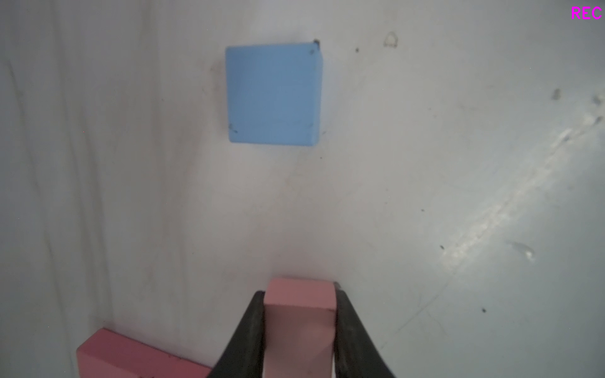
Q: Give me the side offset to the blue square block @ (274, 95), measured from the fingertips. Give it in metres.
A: 0.008 meters left.
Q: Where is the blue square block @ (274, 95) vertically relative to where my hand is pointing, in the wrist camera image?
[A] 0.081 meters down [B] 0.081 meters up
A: B
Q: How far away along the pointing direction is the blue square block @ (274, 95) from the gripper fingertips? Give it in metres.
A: 0.010 meters.
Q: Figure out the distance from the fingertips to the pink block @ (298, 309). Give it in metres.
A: 0.015 meters.
